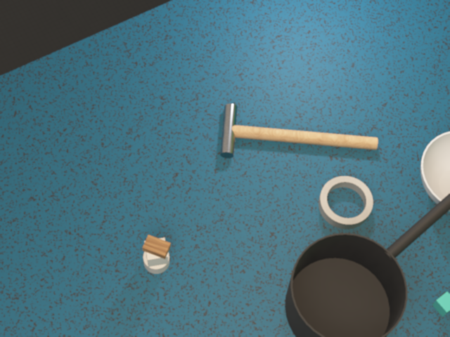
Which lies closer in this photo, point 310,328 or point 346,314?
point 310,328

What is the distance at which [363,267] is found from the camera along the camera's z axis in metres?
1.559

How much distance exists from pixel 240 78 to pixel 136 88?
0.215 metres

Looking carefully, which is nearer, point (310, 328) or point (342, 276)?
point (310, 328)

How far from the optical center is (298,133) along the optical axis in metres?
1.655

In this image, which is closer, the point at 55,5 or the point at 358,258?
the point at 358,258

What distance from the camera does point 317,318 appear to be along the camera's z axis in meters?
1.512

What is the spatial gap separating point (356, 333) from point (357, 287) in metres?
0.087

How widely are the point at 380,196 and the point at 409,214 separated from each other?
6.4cm

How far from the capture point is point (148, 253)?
148.8 cm

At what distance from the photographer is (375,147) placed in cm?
165.7

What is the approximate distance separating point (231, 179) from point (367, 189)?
26.2 centimetres

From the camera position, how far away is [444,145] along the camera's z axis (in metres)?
1.644

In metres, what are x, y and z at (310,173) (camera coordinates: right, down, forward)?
(0.168, 0.009, 1.646)

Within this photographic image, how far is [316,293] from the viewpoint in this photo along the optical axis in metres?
1.532

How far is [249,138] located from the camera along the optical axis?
5.455ft

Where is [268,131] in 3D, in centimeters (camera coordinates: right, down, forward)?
(8.5, -7.3, 165.4)
